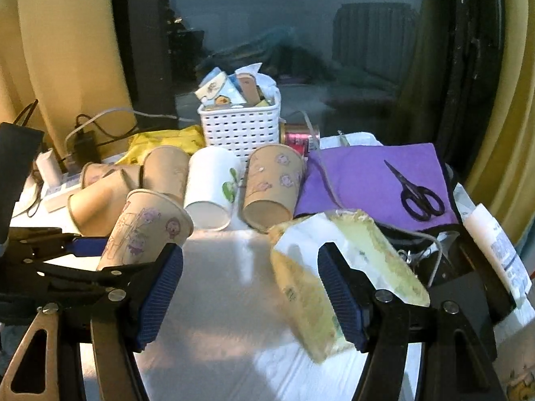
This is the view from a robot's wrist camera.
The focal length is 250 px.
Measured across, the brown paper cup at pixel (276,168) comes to 58 millimeters.
